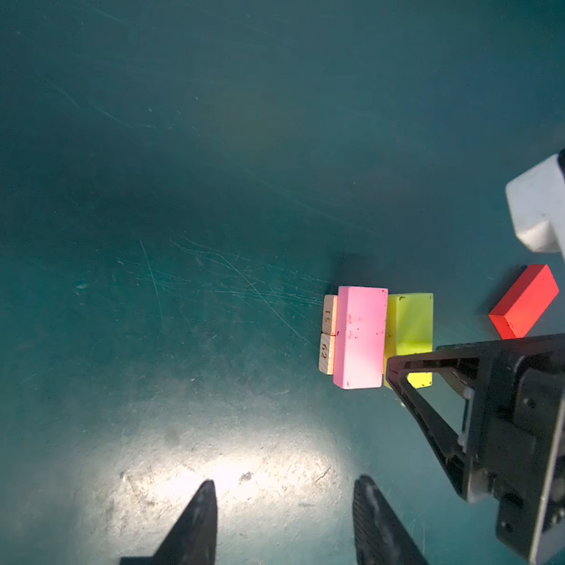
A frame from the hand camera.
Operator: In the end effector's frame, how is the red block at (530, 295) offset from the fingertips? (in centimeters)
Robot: 20.7 centimetres right, 2.4 centimetres down, 17.4 centimetres forward.
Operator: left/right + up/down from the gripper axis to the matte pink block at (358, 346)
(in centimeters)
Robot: 4.8 centimetres right, 2.3 centimetres down.
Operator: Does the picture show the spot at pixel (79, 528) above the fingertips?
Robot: No.
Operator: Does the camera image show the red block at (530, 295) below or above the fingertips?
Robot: Above.
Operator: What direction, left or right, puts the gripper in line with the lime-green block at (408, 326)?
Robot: Right.
